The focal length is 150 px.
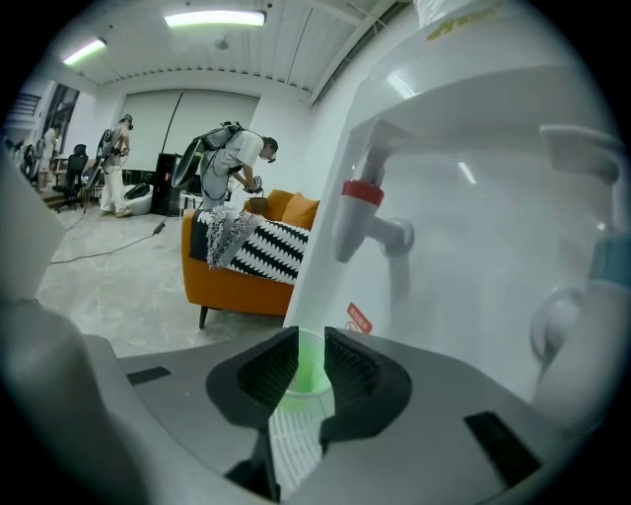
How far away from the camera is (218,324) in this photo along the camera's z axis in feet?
2.106

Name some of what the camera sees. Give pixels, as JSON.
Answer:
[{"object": "red tap", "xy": [360, 195]}]

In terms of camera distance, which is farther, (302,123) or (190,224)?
(302,123)

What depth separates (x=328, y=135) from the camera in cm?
121.9

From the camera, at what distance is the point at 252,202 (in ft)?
5.704

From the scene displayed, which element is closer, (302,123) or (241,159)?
(241,159)

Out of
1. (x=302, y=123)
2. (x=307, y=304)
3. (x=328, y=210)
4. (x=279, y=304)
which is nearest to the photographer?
(x=328, y=210)

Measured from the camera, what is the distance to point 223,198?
3.944 ft

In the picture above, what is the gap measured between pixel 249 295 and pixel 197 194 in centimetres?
238.2

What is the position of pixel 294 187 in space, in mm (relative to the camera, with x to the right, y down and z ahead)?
(-329, -1056, 2290)

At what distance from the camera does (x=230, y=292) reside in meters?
0.526

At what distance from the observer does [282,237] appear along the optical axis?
1.654ft

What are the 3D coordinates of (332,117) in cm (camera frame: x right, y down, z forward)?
(18.6, -138.6, 121.4)

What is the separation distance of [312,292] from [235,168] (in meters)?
1.463

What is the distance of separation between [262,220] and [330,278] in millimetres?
431

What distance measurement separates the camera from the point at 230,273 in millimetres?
492

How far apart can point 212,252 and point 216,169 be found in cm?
106.5

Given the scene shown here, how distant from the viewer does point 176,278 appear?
813 millimetres
